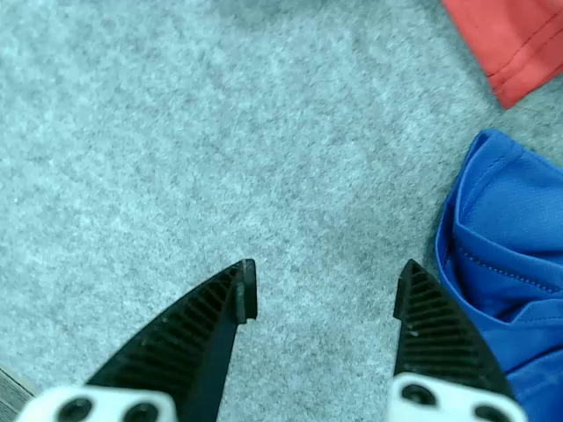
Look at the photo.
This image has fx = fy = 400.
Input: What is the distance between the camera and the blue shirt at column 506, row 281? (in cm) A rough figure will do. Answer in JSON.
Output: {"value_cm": 18}
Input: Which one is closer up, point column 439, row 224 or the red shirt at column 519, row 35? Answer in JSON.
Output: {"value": "red shirt at column 519, row 35"}
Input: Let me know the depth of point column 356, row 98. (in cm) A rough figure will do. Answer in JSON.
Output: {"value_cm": 18}
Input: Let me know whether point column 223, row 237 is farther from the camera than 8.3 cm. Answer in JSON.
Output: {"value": true}
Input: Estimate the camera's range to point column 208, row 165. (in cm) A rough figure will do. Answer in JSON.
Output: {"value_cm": 19}
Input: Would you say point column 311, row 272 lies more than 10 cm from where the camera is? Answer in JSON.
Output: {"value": true}
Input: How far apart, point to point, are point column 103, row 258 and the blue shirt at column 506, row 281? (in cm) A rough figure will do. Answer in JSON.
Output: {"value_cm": 19}
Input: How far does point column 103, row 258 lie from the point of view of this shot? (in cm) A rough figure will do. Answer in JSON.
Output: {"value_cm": 20}
